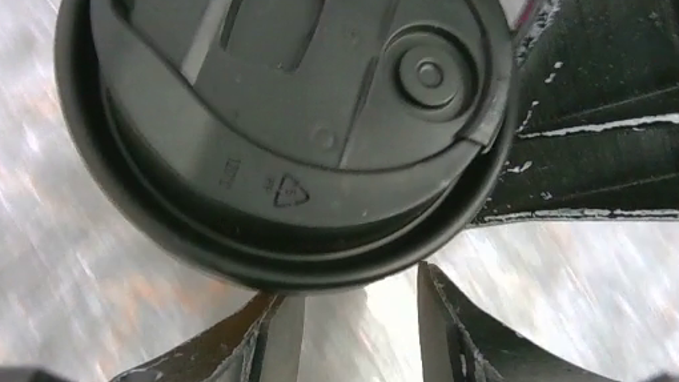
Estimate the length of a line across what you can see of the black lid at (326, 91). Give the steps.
True size ≈ 8.1 cm
Edge pixels: (60, 91), (507, 91)
Apparent size = 507 - 60 = 447 px
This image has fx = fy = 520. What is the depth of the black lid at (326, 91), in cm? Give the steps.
Depth = focal length · true size / apparent size = 520 · 8.1 / 447 = 9.4 cm
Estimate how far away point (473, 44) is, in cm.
9.8
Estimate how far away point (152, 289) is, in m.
0.17
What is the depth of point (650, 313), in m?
0.21
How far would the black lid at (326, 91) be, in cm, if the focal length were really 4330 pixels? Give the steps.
Depth = focal length · true size / apparent size = 4330 · 8.1 / 447 = 78.5 cm
